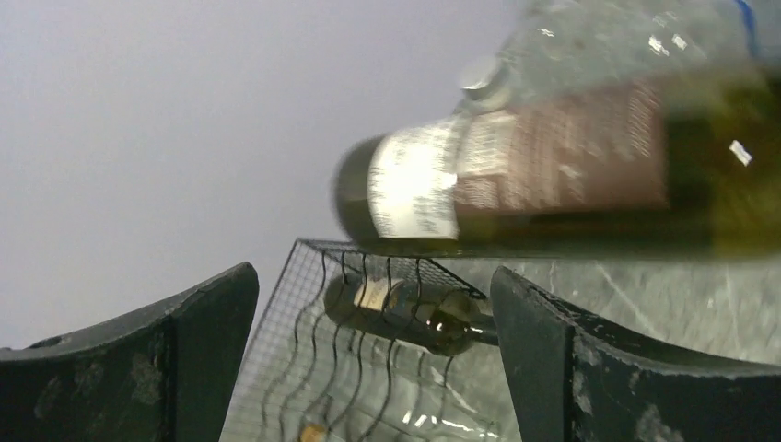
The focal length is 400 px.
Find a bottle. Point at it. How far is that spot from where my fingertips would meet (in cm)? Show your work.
Where the fingertips would meet: at (373, 270), depth ≈ 14.9 cm
Bottle: at (627, 169), depth ≈ 13.3 cm
Ahead = object depth - fingertip depth = 13.3 - 14.9 = -1.6 cm
Right of the fingertips ≈ 8.6 cm
Down from the fingertips ≈ -3.5 cm
Straight-line distance = √(ahead² + right² + down²) = √((-1.6)² + 8.6² + (-3.5)²) = 9.4 cm
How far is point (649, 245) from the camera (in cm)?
14.1
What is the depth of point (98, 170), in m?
0.47
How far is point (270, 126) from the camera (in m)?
0.55
